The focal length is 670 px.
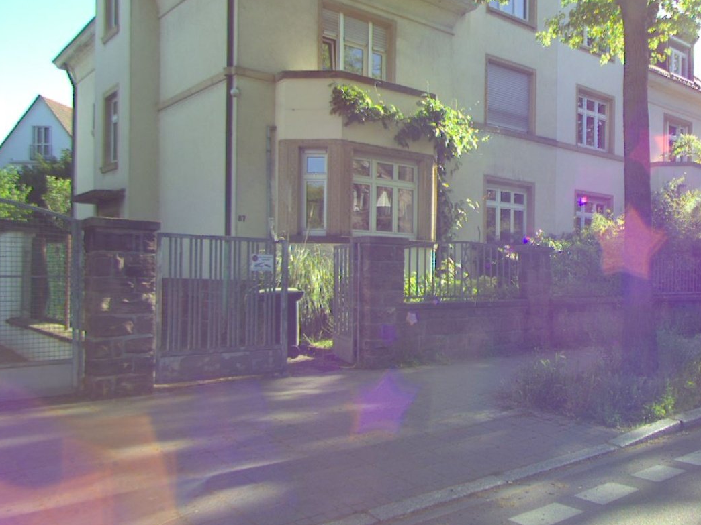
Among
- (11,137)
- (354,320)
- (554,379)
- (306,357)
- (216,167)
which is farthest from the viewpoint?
(11,137)

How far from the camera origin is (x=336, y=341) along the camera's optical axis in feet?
34.3

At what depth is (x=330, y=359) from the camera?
33.0 feet

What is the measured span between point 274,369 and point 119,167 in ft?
34.4

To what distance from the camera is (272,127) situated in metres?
14.1

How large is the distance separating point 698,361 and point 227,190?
931 centimetres

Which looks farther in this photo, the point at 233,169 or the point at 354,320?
the point at 233,169

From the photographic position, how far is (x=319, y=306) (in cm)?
1232

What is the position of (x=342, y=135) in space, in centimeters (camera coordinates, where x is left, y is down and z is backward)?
(12, -244, -1356)

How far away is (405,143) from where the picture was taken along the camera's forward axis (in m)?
14.4

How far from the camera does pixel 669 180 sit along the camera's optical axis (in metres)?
21.6

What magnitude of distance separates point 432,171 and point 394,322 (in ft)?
20.1

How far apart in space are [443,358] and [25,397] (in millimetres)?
5236

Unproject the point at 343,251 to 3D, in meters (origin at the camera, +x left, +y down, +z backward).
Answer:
(0.08, -0.16, -10.13)

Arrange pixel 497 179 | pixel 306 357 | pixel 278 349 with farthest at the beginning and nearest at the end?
pixel 497 179
pixel 306 357
pixel 278 349

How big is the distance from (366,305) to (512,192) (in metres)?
10.3

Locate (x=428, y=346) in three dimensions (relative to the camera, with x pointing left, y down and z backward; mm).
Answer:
(-1168, 1198, -9855)

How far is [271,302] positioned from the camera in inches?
342

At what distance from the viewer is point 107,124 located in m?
18.7

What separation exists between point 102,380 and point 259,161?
7302 millimetres

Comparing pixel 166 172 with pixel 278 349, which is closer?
pixel 278 349

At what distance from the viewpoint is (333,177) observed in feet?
44.5

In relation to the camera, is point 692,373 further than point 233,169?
No
